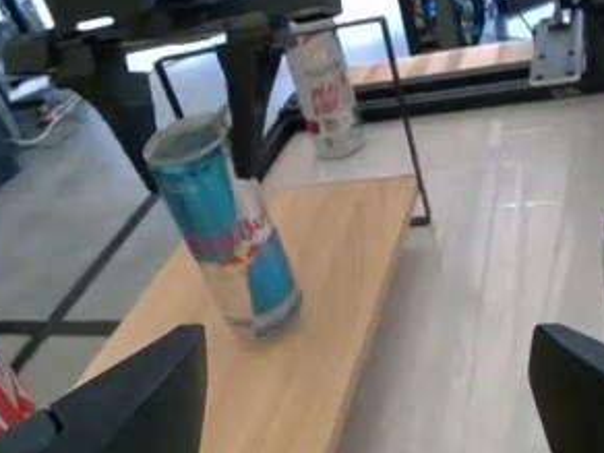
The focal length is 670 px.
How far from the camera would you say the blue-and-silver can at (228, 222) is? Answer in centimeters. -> 39.0 cm
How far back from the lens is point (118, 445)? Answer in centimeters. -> 7.0 cm
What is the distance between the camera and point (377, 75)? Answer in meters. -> 0.849 m
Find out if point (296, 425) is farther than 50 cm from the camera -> no
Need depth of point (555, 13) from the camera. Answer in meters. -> 0.779 m
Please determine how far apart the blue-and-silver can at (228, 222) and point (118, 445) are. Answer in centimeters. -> 32.2 cm
